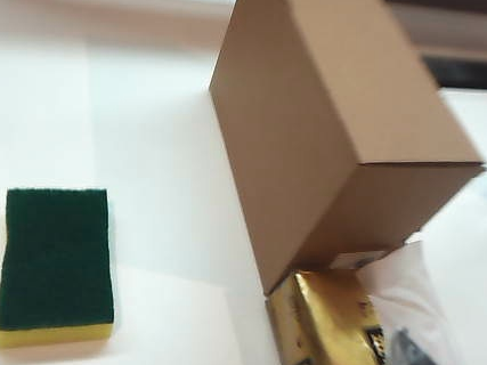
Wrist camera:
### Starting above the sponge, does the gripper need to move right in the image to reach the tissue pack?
Yes

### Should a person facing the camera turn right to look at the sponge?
Yes

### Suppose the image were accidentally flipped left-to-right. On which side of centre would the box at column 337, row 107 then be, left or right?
Left

